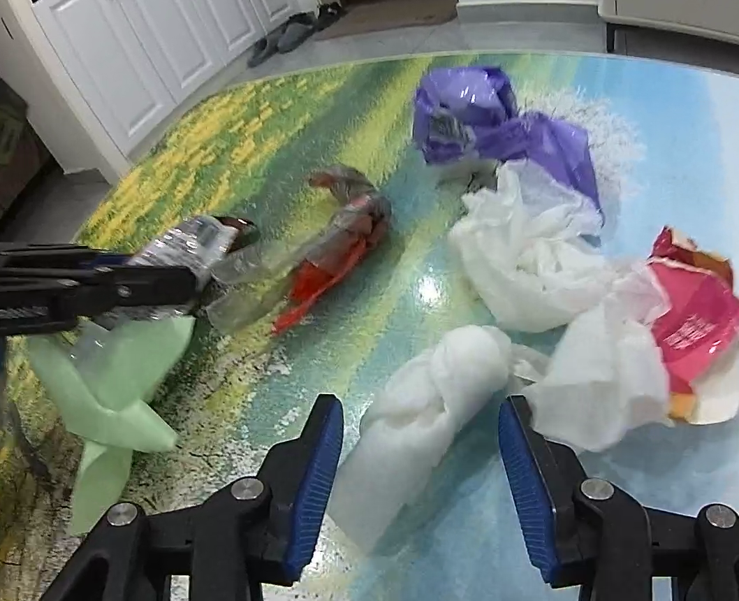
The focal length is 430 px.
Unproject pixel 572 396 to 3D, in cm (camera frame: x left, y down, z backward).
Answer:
(-4.9, 2.4, -9.5)

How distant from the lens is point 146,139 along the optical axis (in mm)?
1651

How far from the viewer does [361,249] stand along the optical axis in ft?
0.588

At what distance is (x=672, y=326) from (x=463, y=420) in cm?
6.7

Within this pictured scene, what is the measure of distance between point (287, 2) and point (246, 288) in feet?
8.634

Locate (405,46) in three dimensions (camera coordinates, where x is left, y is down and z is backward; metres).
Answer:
(-0.120, -1.018, -1.511)

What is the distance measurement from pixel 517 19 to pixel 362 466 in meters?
1.829

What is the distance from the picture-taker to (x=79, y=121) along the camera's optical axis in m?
1.351

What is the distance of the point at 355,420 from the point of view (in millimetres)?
146

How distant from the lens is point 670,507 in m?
0.092

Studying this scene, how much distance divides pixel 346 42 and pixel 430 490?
2.087m

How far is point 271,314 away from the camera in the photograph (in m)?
0.188

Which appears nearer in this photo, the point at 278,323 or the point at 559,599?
the point at 559,599

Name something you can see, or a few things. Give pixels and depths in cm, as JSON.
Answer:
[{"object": "rolled white tissue", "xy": [431, 409], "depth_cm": 11.2}, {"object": "wrapper", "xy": [193, 241], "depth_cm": 20.2}, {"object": "pink packet", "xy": [689, 311], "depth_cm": 9.8}, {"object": "purple bag", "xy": [480, 122], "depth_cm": 15.7}, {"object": "green napkin", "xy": [116, 381], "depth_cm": 15.0}]

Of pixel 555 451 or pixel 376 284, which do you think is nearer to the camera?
pixel 555 451

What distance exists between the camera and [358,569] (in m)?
0.115

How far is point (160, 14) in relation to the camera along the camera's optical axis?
1.464 metres

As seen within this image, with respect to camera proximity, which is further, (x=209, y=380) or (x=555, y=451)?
(x=209, y=380)
